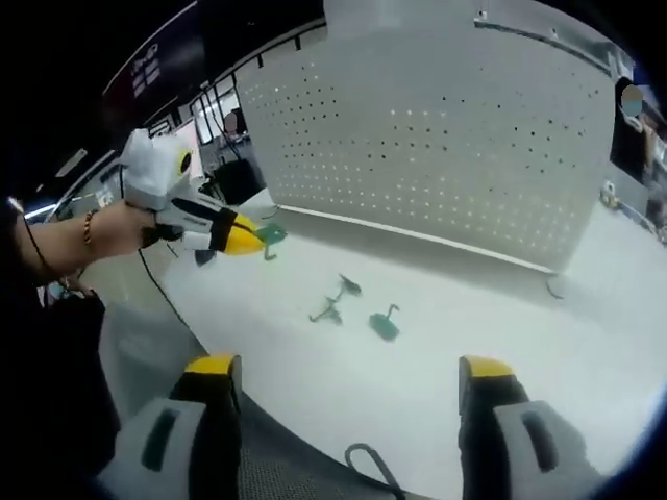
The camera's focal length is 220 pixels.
Prompt: Would the spot at (324, 142) be more than 90 cm from the camera in this shot?
Response: no

Prompt: Would the spot at (311, 356) be more than 20 cm from the camera in this shot?
Response: yes

Prompt: Would the spot at (474, 204) be more than 50 cm from the camera in this shot?
Response: no

Prompt: Would the spot at (437, 417) be more than 10 cm from the camera in this shot?
Response: yes

